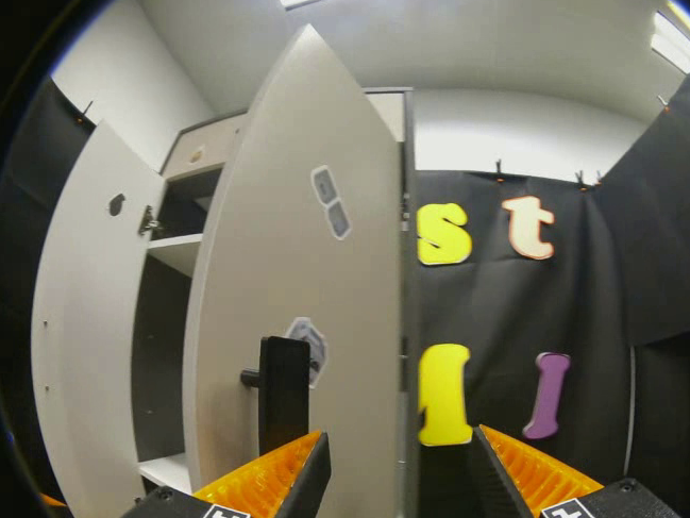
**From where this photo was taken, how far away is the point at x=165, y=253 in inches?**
23.0

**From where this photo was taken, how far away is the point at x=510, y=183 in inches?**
43.0

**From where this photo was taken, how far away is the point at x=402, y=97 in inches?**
19.8

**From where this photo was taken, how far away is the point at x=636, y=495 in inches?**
1.6

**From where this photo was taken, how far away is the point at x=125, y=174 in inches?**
19.2

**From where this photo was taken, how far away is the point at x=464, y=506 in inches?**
23.6

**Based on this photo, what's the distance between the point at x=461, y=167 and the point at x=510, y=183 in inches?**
8.6

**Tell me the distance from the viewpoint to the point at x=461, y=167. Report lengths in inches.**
48.4

